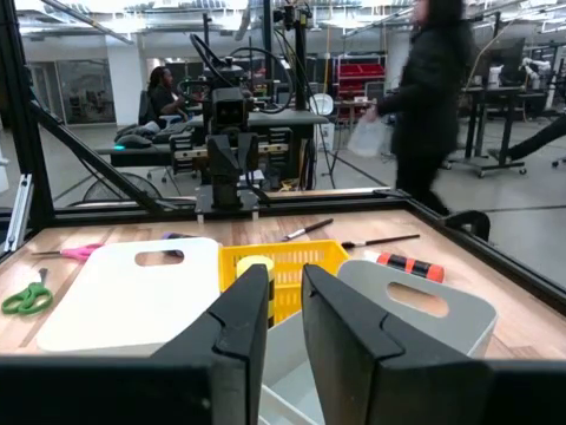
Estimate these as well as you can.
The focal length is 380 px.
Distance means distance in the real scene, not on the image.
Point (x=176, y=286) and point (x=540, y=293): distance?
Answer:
0.44 m.
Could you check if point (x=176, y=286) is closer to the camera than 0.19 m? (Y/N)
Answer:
N.
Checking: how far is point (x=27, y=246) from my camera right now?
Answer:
0.63 m.
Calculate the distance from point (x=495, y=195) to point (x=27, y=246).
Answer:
4.25 m.
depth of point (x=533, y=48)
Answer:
4.79 m.
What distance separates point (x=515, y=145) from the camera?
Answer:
5.01 m.
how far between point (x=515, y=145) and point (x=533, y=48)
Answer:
1.13 m.
